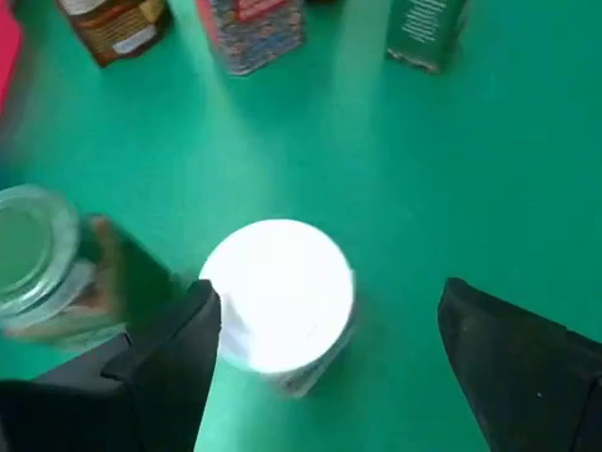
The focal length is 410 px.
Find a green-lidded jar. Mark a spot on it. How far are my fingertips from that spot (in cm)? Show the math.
Where the fingertips would meet: at (328, 301), depth ≈ 11.0 cm
Green-lidded jar: at (49, 275), depth ≈ 11.4 cm
Ahead = object depth − fingertip depth = 11.4 − 11.0 = 0.4 cm
Right of the fingertips ≈ -7.8 cm
Down from the fingertips ≈ -0.6 cm
Distance = √(ahead² + right² + down²) = √(0.4² + (-7.8)² + (-0.6)²) = 7.8 cm
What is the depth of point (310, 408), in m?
0.196
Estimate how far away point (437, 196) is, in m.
0.231
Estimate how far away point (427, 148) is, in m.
0.243
